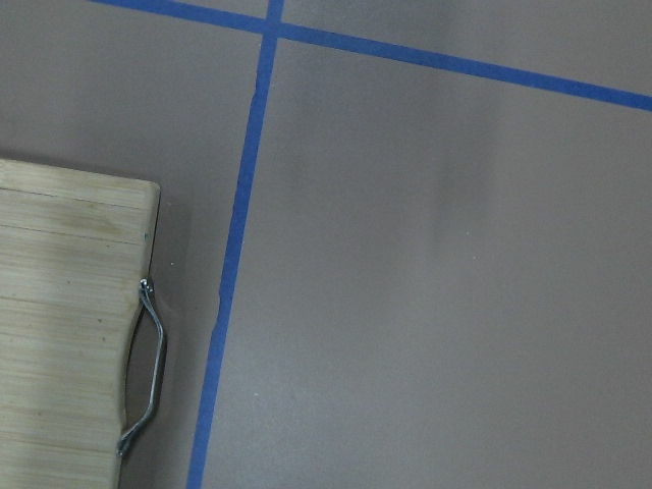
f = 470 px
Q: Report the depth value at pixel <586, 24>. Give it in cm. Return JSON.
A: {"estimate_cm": 33.1}
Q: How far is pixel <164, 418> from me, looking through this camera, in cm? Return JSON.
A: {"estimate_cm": 32.0}
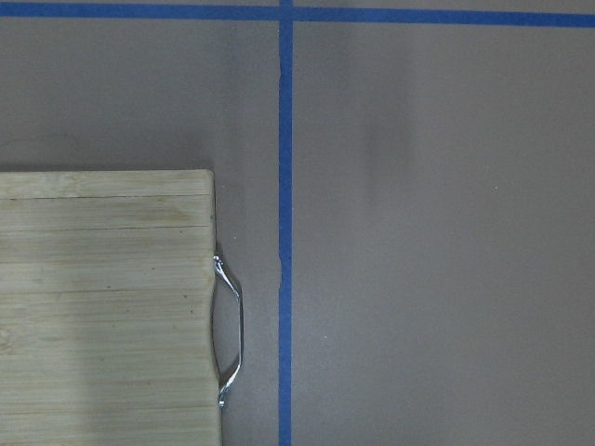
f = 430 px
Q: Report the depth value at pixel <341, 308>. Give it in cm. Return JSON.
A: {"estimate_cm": 33.9}
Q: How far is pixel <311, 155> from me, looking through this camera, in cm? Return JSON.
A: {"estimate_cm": 32.9}
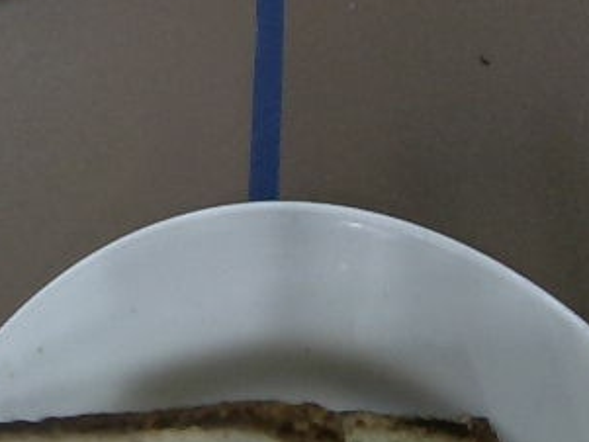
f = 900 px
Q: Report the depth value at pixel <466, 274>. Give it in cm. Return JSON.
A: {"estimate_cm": 20.0}
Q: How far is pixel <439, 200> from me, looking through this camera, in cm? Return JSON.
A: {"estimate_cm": 24.7}
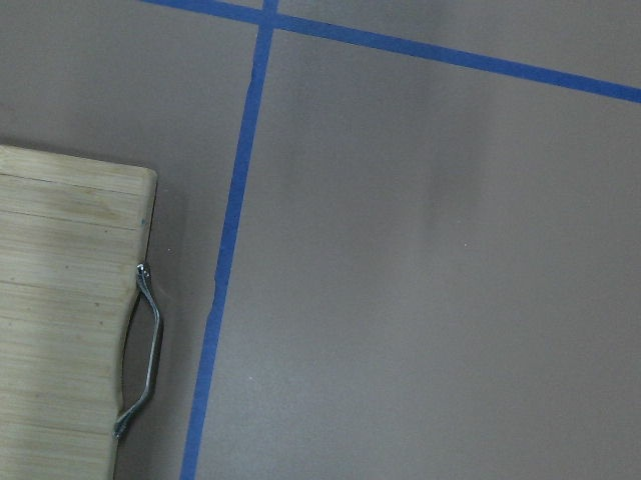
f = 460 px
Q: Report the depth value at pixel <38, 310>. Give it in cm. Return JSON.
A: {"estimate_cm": 29.7}
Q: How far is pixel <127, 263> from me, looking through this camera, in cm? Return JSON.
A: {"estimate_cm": 30.0}
